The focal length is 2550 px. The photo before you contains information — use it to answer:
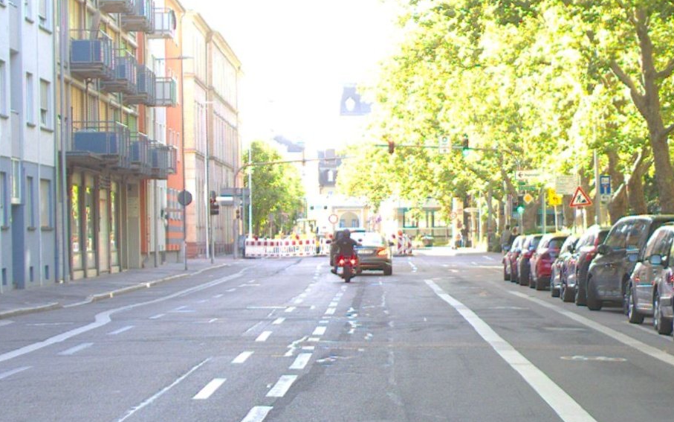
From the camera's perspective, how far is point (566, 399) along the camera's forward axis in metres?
20.3

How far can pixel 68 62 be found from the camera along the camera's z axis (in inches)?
2779

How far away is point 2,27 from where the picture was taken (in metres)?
60.3

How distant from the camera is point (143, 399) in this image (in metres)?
20.3

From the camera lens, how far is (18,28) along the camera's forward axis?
6264cm

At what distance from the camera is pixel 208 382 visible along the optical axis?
22.1 m

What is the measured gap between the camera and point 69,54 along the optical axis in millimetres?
71991

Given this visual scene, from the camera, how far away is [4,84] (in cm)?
6006

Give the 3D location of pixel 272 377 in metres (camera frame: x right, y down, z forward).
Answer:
(-0.58, 1.49, 22.88)

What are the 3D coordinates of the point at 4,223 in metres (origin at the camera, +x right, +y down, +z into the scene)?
(-7.67, 0.29, 58.86)

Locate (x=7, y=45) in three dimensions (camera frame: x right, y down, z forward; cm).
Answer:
(-798, -395, 6196)

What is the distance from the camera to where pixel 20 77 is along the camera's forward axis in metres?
62.8
